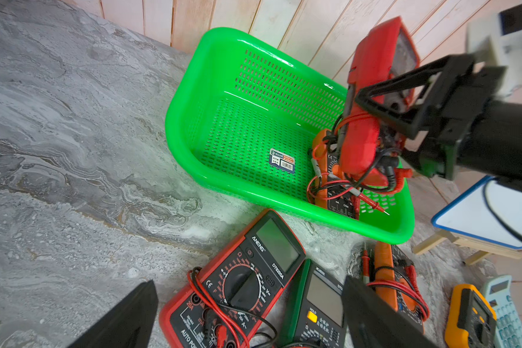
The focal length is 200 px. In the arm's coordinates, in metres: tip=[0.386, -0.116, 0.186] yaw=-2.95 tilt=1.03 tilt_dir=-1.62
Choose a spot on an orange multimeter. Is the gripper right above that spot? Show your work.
Orange multimeter: at (333, 191)
Going straight down, the gripper lands at: (200, 291)
Offset right in the picture ≈ 0.202 m
Offset up in the picture ≈ 0.137 m
Picture right, in the arm's axes = (cos(yaw), sin(yaw)) = (cos(-2.95), sin(-2.95)) = (-0.982, -0.190)
Picture up, in the arm's axes = (-sin(yaw), cos(yaw)) = (0.190, -0.982)
Move = offset right × picture right + offset up × picture up = 0.202 × (-0.982, -0.190) + 0.137 × (0.190, -0.982) = (-0.172, -0.173) m
Goal = tip + move = (0.386, -0.116) + (-0.172, -0.173) = (0.214, -0.289) m
Distance to move = √((-0.172)² + (-0.173)²) = 0.244 m
Lined up (within 0.02 m)? 0.244 ≥ 0.02, so no
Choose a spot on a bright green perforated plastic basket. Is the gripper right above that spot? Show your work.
Bright green perforated plastic basket: at (186, 116)
Going straight down, the gripper lands at: (200, 291)
Offset right in the picture ≈ -0.045 m
Offset up in the picture ≈ 0.171 m
Picture right, in the arm's axes = (cos(yaw), sin(yaw)) = (cos(-2.95), sin(-2.95)) = (-0.982, -0.190)
Picture up, in the arm's axes = (-sin(yaw), cos(yaw)) = (0.190, -0.982)
Move = offset right × picture right + offset up × picture up = -0.045 × (-0.982, -0.190) + 0.171 × (0.190, -0.982) = (0.077, -0.159) m
Goal = tip + move = (0.386, -0.116) + (0.077, -0.159) = (0.463, -0.275) m
Distance to move = √(0.077² + (-0.159)²) = 0.177 m
Lined up (within 0.02 m)? 0.177 ≥ 0.02, so no
